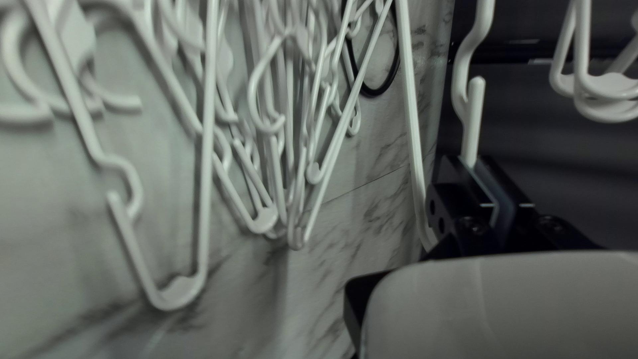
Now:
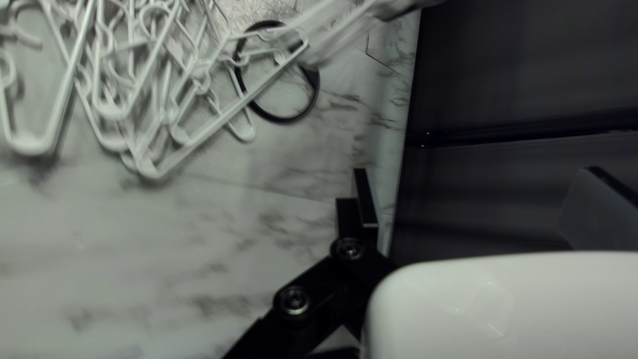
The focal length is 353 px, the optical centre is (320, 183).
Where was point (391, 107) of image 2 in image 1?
[443, 28]
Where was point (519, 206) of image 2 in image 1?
[549, 121]
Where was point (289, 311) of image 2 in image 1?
on the gripper
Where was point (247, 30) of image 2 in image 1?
out of view
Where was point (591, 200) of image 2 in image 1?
on the gripper
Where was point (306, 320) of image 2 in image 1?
on the gripper
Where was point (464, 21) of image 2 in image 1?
out of view
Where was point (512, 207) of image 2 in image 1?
[542, 122]
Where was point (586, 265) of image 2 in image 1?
on the gripper
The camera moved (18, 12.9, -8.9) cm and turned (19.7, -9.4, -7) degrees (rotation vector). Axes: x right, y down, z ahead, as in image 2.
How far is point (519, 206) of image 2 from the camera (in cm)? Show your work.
Same point in image 1: (549, 121)
Lens distortion: small
Without the rotation = (549, 121) rotated by (-19.7, 9.4, 7) degrees = (645, 280)
Disparity in x = 645 - 519 = 126 px
Pixels from centre = 645 - 320 = 325 px
Depth = (focal length * move right - pixels from centre * move ahead) / disparity = (353 * 18 - 325 * (-8.9)) / 126 = (6354 - (-2892.5)) / 126 = 9246.5 / 126 = 73.4 cm
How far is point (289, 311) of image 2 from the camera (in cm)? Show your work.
Same point in image 1: it moves with the camera, so can't triangulate
Estimated depth ≈ 9.0 cm
